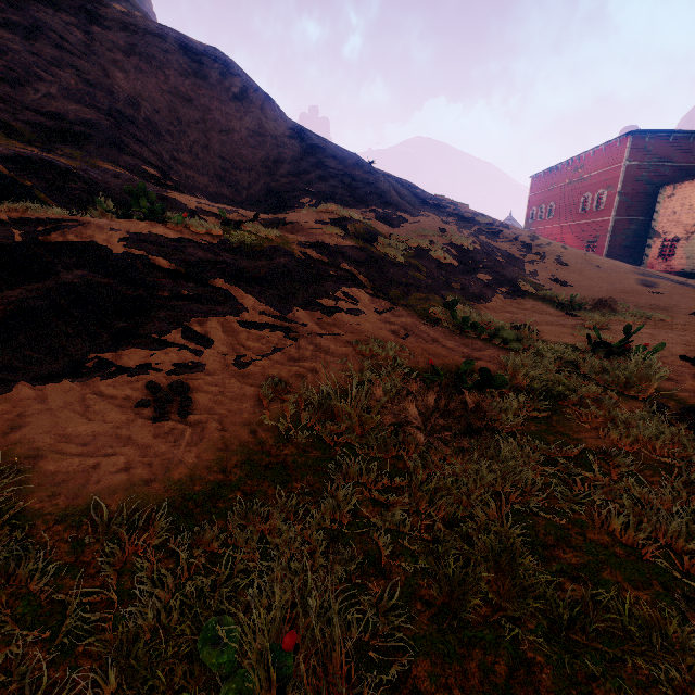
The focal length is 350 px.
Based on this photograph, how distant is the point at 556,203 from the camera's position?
36.4 metres

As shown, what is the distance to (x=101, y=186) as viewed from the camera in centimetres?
642

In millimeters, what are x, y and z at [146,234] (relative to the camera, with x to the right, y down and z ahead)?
(-2561, -1443, 4418)

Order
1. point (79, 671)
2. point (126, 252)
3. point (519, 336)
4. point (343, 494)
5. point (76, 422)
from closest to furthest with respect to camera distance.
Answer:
point (79, 671)
point (343, 494)
point (76, 422)
point (126, 252)
point (519, 336)

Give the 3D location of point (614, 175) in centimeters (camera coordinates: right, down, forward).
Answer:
(2161, -1395, 2817)

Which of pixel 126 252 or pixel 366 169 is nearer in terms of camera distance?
pixel 126 252

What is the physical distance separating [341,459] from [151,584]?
129 centimetres

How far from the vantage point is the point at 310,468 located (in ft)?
8.02

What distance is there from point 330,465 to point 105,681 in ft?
4.93

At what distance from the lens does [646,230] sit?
28.3m

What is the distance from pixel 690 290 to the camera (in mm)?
13633

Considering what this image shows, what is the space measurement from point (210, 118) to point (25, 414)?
1438 centimetres

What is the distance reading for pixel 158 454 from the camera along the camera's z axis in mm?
2260

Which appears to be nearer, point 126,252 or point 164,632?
point 164,632

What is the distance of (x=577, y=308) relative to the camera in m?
10.4

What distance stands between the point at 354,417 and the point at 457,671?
163 centimetres

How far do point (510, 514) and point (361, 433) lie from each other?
4.09ft

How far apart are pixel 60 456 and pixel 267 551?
1.38 meters

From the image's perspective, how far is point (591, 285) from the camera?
13508mm

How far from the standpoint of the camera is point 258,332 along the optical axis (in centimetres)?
407

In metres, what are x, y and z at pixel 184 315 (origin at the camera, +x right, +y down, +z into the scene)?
(-1.77, -0.35, 3.76)

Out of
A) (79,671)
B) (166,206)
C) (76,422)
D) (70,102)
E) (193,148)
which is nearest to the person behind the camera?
(79,671)
